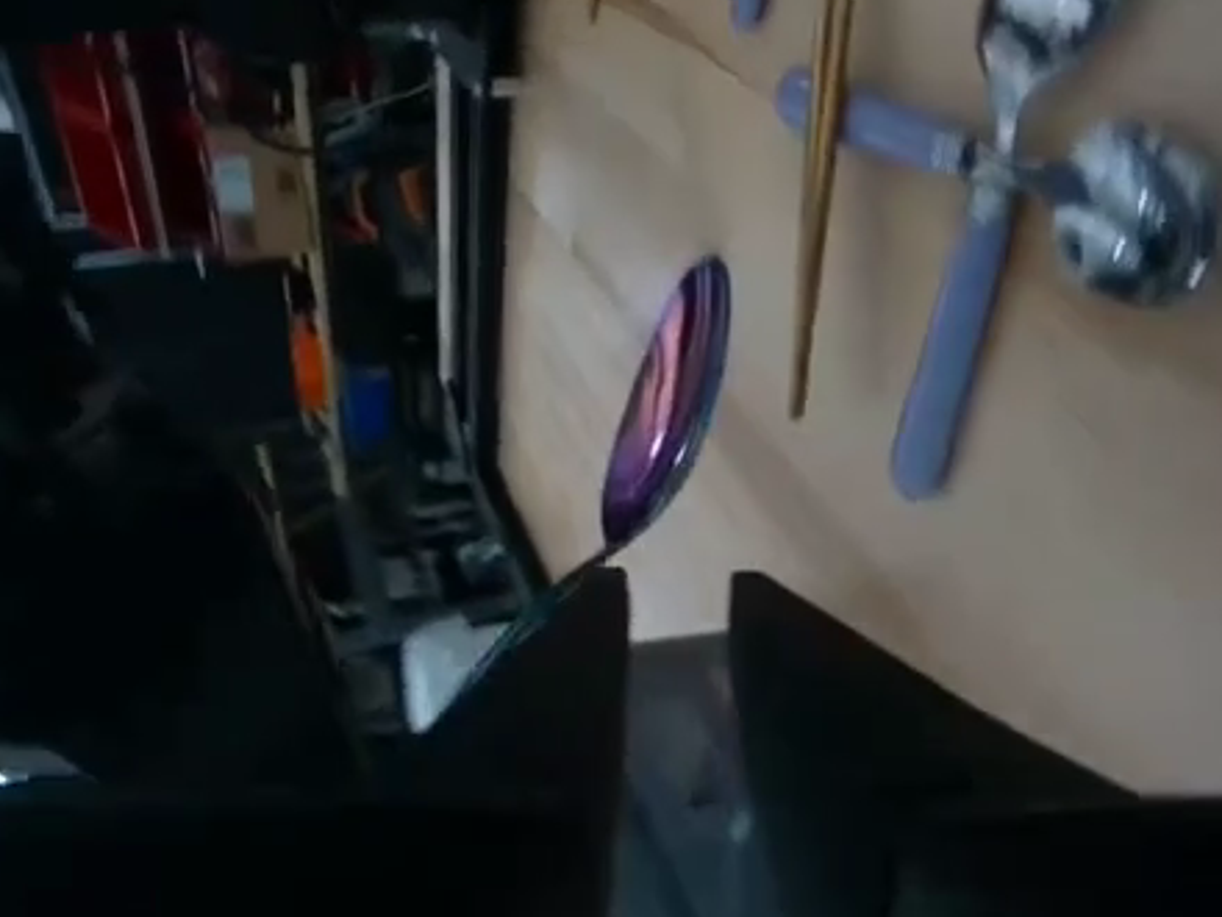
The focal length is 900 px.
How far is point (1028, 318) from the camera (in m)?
0.224
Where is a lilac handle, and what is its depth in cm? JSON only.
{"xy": [973, 273], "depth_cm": 22.8}
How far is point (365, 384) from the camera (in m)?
3.390
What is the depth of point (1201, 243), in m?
0.169
